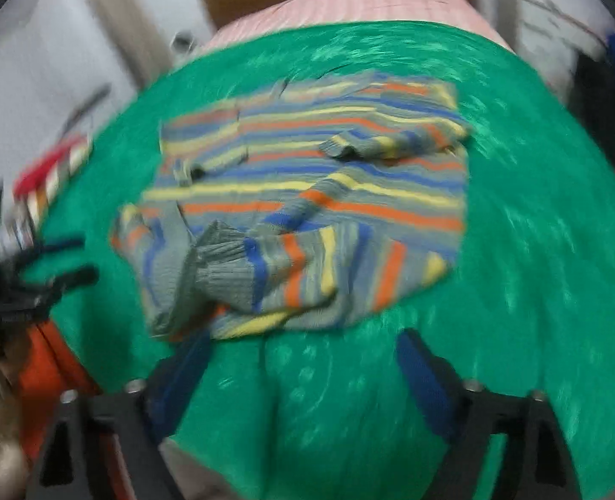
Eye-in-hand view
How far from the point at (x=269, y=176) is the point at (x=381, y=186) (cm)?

10.3 cm

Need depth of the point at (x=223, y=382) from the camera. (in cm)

15.9 cm

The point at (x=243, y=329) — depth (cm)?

16.5 cm

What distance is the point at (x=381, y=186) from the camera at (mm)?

205 mm

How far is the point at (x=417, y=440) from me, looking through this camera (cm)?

11.3 cm

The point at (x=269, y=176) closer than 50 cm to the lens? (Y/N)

Y

